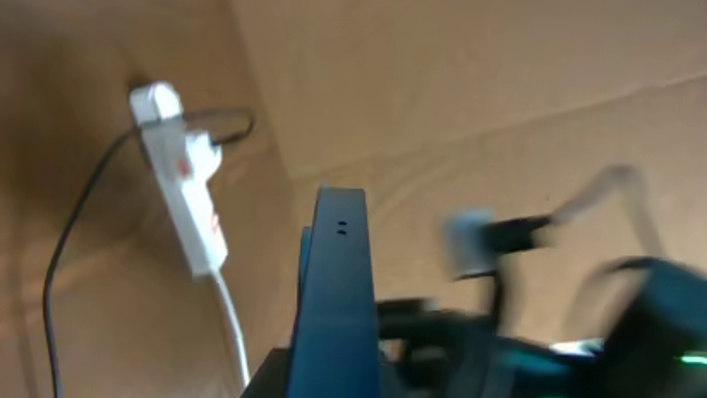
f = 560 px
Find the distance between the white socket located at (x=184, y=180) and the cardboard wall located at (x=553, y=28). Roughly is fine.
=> 24 inches
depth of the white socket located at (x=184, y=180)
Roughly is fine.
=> 22 inches
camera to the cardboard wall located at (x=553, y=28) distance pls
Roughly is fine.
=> 34 inches
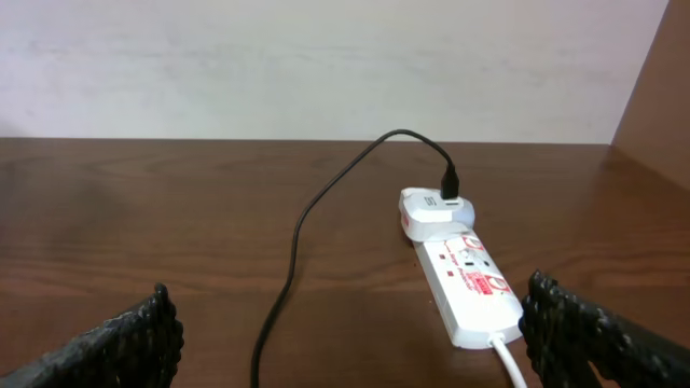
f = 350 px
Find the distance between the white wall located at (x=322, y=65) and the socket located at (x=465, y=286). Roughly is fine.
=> 16 inches
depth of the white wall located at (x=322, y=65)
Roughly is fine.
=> 22 inches
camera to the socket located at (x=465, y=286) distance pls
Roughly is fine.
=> 12 inches
